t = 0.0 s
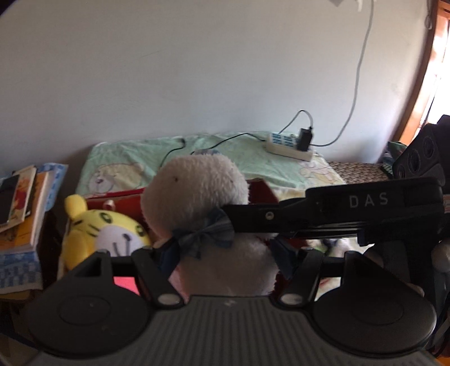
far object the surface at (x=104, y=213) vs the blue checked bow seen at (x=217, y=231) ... the surface at (x=104, y=213)
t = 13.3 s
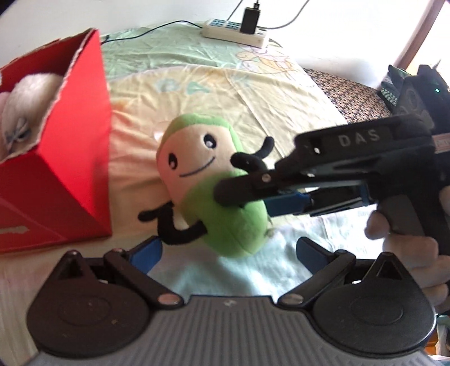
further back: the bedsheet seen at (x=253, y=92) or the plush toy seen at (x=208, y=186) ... the bedsheet
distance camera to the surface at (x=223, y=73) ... 33 cm
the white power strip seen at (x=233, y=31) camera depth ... 40 cm
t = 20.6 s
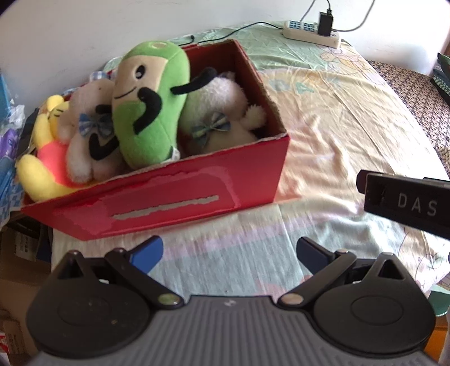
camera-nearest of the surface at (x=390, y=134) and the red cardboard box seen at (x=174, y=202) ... the red cardboard box seen at (x=174, y=202)
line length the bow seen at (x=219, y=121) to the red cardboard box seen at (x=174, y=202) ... 9 cm
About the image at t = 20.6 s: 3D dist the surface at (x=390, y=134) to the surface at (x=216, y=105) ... 33 cm
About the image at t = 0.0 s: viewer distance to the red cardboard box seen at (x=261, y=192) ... 33 cm
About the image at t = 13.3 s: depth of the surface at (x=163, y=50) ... 35 cm
